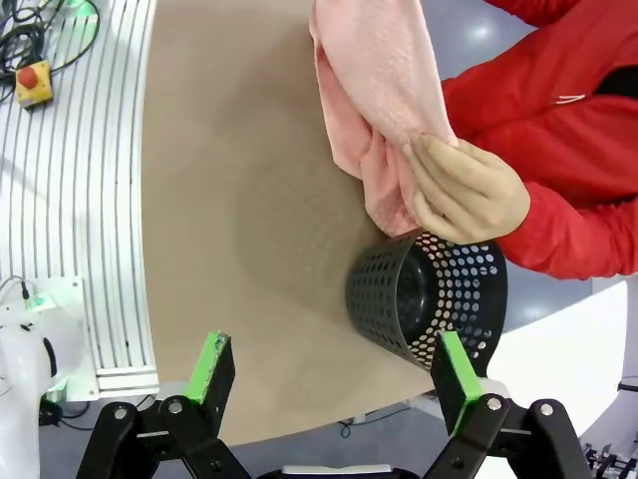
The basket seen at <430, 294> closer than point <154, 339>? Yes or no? No
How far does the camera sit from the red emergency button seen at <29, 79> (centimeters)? 46.8 centimeters
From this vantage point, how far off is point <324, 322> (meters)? 0.630 meters
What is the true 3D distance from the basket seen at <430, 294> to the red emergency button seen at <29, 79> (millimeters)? 910 millimeters
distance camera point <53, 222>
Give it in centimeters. 56.9 centimeters
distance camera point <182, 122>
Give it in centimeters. 54.8 centimeters
